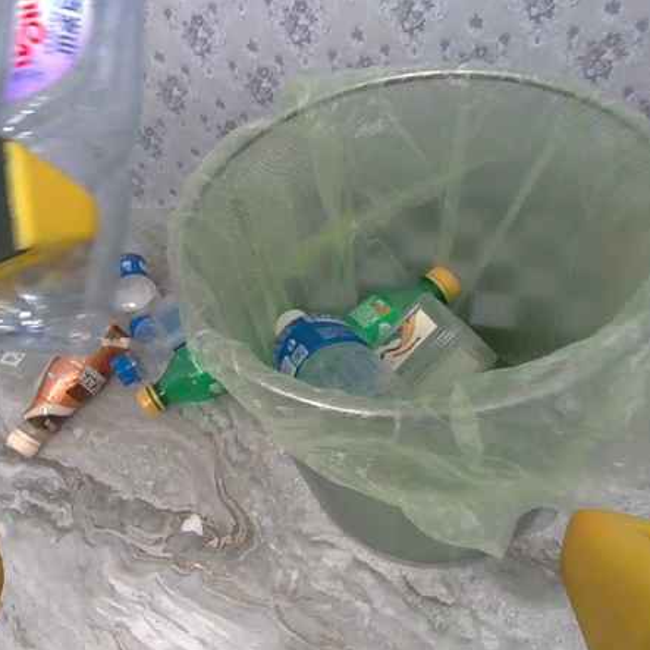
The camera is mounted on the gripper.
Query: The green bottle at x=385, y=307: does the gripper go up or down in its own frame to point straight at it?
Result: down
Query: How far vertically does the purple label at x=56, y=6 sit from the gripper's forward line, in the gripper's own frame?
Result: up by 4 inches
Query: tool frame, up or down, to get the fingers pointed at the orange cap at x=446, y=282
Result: down
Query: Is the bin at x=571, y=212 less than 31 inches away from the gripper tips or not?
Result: yes
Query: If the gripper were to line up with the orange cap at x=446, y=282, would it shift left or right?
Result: right
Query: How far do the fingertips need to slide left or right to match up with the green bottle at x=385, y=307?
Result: right by 3 inches
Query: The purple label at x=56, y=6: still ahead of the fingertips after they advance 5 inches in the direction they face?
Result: yes
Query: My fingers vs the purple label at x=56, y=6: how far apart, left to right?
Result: left by 3 inches
